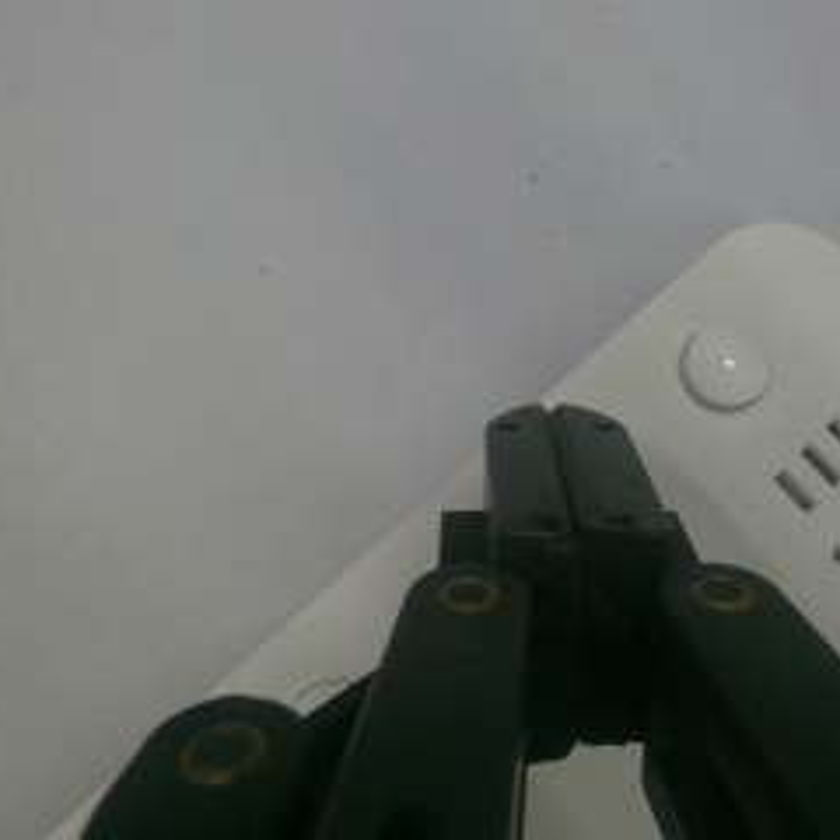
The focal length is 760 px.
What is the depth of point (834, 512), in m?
0.12
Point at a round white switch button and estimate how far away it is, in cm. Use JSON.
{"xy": [726, 369], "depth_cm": 12.8}
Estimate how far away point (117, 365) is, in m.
0.16
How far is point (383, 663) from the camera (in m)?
0.06
